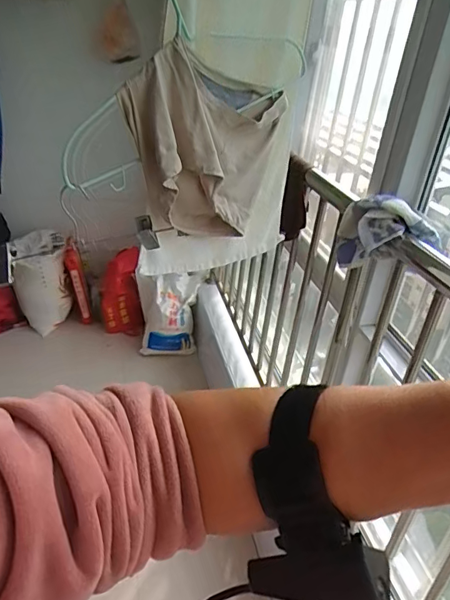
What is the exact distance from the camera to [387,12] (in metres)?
1.261

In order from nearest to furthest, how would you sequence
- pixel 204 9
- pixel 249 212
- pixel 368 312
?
pixel 204 9, pixel 249 212, pixel 368 312

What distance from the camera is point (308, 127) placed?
5.475 ft

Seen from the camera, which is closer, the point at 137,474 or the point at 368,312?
the point at 137,474

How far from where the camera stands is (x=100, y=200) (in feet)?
2.327

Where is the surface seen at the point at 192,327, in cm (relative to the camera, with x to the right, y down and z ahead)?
(-20.3, 16.8, 289.4)

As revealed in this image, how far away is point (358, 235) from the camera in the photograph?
96.6 centimetres

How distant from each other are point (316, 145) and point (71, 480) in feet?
5.493

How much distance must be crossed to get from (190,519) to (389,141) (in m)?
1.003

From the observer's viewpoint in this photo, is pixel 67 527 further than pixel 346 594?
No

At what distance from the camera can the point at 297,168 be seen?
1.314 meters

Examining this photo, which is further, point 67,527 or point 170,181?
point 170,181

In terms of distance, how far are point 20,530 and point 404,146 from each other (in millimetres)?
1028

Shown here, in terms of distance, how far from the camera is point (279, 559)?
25.4 cm

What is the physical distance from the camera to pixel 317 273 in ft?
4.667

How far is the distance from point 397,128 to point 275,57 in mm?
360

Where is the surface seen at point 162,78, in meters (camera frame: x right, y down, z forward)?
(-0.087, -0.309, 0.653)

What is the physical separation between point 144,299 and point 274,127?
217.8 centimetres

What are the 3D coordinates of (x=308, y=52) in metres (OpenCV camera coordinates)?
(0.258, -0.768, 1.452)

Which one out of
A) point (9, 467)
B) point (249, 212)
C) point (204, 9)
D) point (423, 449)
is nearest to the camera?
point (9, 467)

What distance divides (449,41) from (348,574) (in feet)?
3.209

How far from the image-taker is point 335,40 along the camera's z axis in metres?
1.497

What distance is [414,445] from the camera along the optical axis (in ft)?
0.747
